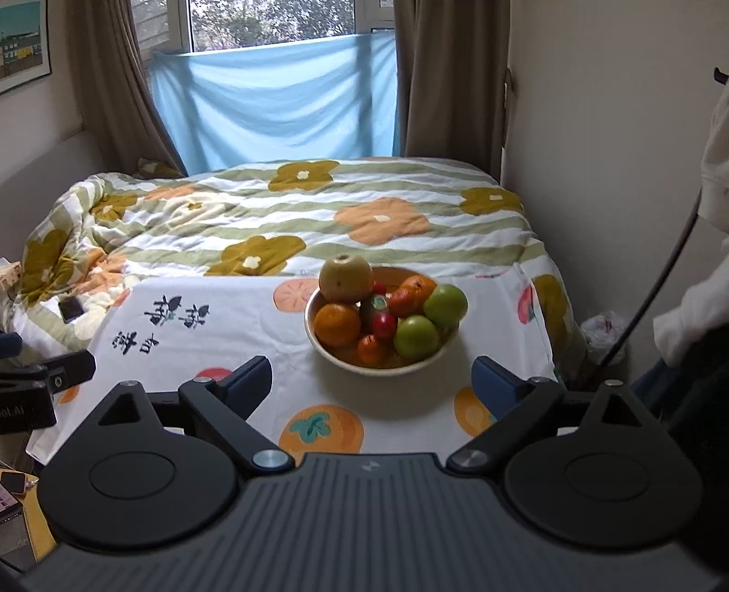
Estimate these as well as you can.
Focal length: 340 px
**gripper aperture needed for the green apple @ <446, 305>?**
Approximately 4.8 centimeters.

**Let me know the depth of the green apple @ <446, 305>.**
Approximately 39.8 centimeters.

